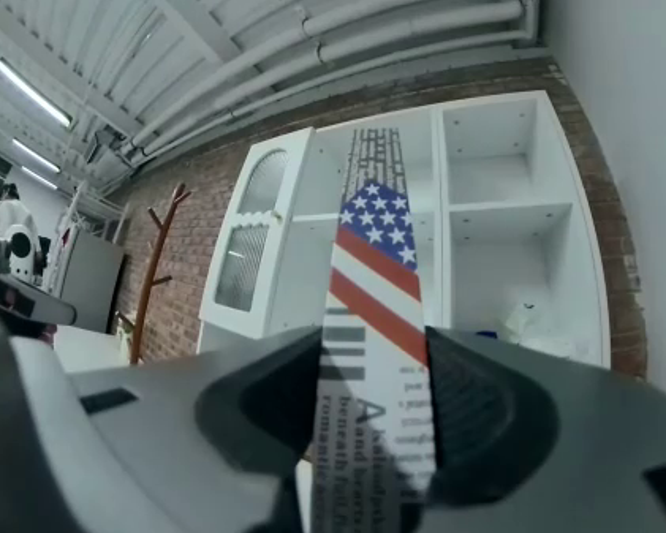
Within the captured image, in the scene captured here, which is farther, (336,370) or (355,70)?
(355,70)

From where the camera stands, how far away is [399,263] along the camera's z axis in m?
0.099

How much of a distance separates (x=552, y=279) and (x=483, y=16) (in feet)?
3.427

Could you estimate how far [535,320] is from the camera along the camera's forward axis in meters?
0.401

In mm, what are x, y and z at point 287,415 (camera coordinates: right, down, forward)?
(-16, 50, 79)

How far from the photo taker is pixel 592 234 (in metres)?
0.280

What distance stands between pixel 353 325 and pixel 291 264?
576mm

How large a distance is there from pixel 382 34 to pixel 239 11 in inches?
40.89

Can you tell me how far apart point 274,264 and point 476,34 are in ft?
4.814

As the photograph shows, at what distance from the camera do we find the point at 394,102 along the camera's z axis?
3.149 feet

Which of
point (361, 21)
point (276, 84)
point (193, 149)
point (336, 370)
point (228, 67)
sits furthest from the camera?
point (193, 149)

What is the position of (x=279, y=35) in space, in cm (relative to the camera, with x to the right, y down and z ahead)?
(-32.2, -110.4, 84.2)

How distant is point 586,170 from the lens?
492mm

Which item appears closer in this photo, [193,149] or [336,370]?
[336,370]

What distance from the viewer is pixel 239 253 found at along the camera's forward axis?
0.713 meters

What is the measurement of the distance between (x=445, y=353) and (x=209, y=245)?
1.497 meters

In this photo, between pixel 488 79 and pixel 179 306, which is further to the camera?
pixel 179 306

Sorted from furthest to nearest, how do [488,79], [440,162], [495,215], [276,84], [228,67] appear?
[276,84] → [228,67] → [488,79] → [440,162] → [495,215]

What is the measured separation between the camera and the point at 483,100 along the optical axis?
432mm

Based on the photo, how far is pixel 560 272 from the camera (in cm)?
39.3

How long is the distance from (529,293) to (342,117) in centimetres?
116.1

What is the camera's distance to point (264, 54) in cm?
93.9

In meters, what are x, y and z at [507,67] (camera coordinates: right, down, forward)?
(0.810, -0.918, 0.684)
